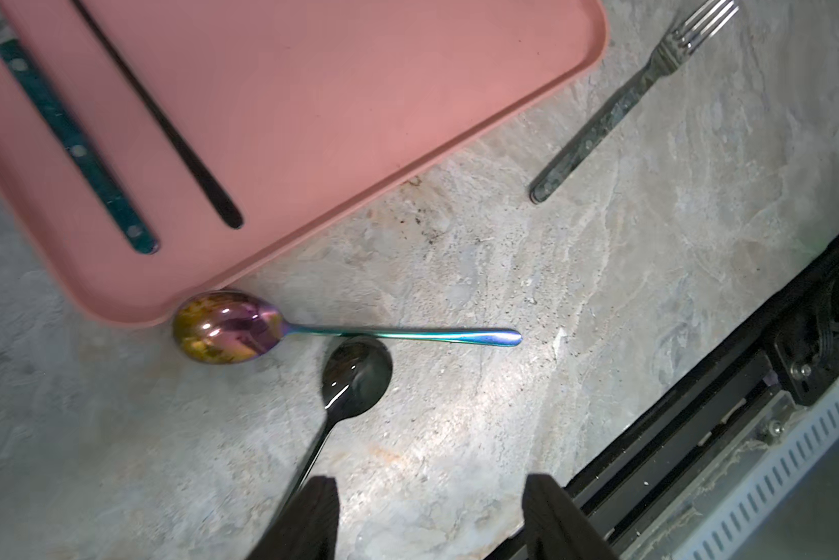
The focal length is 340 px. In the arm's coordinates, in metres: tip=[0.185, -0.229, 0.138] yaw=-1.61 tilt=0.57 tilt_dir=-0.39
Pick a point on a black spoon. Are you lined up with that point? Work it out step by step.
Black spoon: at (357, 375)
Going straight down, the gripper lands at: (388, 392)
Error right in the picture ~ -0.020 m
Error up in the picture ~ 0.013 m
Picture right, in the arm's axes = (cos(yaw), sin(yaw)) = (cos(-1.61), sin(-1.61)) = (-0.039, -0.999)
Picture up, in the arm's axes = (-sin(yaw), cos(yaw)) = (0.999, -0.039)
Move = error right * picture right + error up * picture up = -0.020 * (-0.039, -0.999) + 0.013 * (0.999, -0.039) = (0.014, 0.019) m
New position = tip + move = (0.185, -0.229) + (0.014, 0.019) = (0.199, -0.210) m
Distance to move = sqrt(0.014**2 + 0.019**2) = 0.024 m
Lined up (within 0.02 m)? 0.024 >= 0.02, so no
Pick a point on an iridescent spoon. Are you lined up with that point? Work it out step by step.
Iridescent spoon: at (228, 327)
Going straight down, the gripper lands at: (388, 392)
Error right in the picture ~ -0.089 m
Error up in the picture ~ 0.041 m
Picture right, in the arm's axes = (cos(yaw), sin(yaw)) = (cos(-1.61), sin(-1.61)) = (-0.039, -0.999)
Picture up, in the arm's axes = (-sin(yaw), cos(yaw)) = (0.999, -0.039)
Move = error right * picture right + error up * picture up = -0.089 * (-0.039, -0.999) + 0.041 * (0.999, -0.039) = (0.044, 0.087) m
New position = tip + move = (0.185, -0.229) + (0.044, 0.087) = (0.229, -0.142) m
Distance to move = sqrt(0.044**2 + 0.087**2) = 0.097 m
Lined up (within 0.02 m)? 0.097 >= 0.02, so no
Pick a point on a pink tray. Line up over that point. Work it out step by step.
Pink tray: at (320, 89)
Going straight down, the gripper lands at: (388, 392)
Error right in the picture ~ -0.044 m
Error up in the picture ~ 0.181 m
Picture right, in the arm's axes = (cos(yaw), sin(yaw)) = (cos(-1.61), sin(-1.61)) = (-0.039, -0.999)
Picture up, in the arm's axes = (-sin(yaw), cos(yaw)) = (0.999, -0.039)
Move = error right * picture right + error up * picture up = -0.044 * (-0.039, -0.999) + 0.181 * (0.999, -0.039) = (0.183, 0.037) m
New position = tip + move = (0.185, -0.229) + (0.183, 0.037) = (0.368, -0.192) m
Distance to move = sqrt(0.183**2 + 0.037**2) = 0.187 m
Lined up to begin with (within 0.02 m)? 0.187 >= 0.02, so no
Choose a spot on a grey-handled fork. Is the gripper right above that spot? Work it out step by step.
Grey-handled fork: at (686, 36)
Going straight down, the gripper lands at: (388, 392)
Error right in the picture ~ 0.246 m
Error up in the picture ~ 0.264 m
Picture right, in the arm's axes = (cos(yaw), sin(yaw)) = (cos(-1.61), sin(-1.61)) = (-0.039, -0.999)
Picture up, in the arm's axes = (-sin(yaw), cos(yaw)) = (0.999, -0.039)
Move = error right * picture right + error up * picture up = 0.246 * (-0.039, -0.999) + 0.264 * (0.999, -0.039) = (0.254, -0.256) m
New position = tip + move = (0.185, -0.229) + (0.254, -0.256) = (0.439, -0.485) m
Distance to move = sqrt(0.254**2 + (-0.256)**2) = 0.361 m
Lined up (within 0.02 m)? 0.361 >= 0.02, so no
